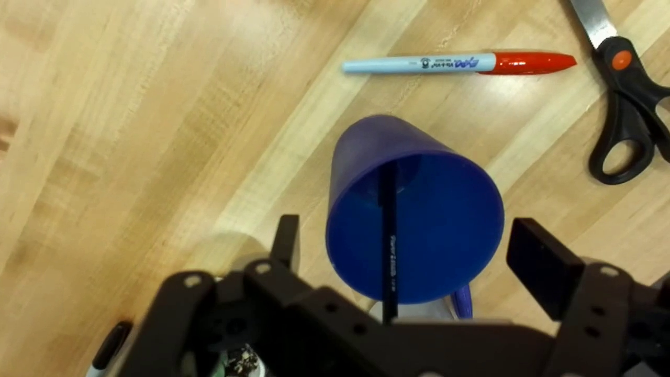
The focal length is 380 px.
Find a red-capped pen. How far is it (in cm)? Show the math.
Pixel: (494, 63)
Opposite edges: (343, 63), (576, 63)
Size in the image = 576 - 343 = 233 px
Actual size ≈ 14.2 cm
Distance = focal length · actual size / size in the image = 380 · 14.2 / 233 = 23.2 cm
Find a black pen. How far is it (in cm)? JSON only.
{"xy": [117, 335], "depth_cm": 30.3}
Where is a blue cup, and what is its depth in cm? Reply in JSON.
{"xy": [450, 200], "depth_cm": 21.9}
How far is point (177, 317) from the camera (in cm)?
9.2
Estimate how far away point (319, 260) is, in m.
0.295
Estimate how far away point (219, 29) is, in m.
0.223
